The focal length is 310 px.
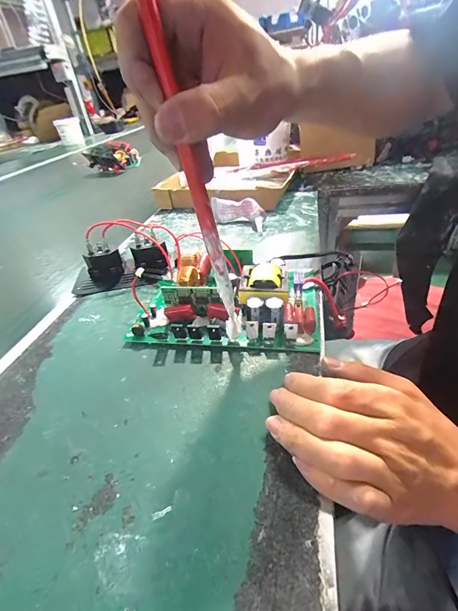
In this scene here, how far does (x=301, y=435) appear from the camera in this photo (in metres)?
0.175

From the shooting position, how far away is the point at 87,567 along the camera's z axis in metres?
0.153

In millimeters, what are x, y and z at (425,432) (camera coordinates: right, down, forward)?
(117, 76, 186)

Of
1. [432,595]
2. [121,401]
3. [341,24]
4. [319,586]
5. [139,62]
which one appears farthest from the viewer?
[341,24]

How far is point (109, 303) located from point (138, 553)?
9.52 inches

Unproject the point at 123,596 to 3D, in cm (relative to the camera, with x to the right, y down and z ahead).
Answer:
(-4.8, 13.3, 14.3)

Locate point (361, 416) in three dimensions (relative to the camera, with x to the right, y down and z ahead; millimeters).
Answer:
(76, 64, 179)

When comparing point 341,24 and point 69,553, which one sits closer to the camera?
point 69,553

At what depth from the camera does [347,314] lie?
0.343m

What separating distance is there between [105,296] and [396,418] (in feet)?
0.999

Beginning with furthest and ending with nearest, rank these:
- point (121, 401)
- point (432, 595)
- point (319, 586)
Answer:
1. point (432, 595)
2. point (121, 401)
3. point (319, 586)

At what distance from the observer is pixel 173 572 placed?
0.148m

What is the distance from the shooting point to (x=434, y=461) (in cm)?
18.6

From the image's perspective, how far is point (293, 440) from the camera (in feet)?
0.576

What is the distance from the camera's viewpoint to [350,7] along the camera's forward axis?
1.767ft

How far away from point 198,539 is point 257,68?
0.840 feet

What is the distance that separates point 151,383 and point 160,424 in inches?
1.55

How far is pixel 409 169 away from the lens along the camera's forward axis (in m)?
0.597

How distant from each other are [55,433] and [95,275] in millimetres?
214

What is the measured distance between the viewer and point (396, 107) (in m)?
0.316

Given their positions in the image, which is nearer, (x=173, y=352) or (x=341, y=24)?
(x=173, y=352)

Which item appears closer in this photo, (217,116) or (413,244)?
(217,116)

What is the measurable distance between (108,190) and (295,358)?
1112 mm
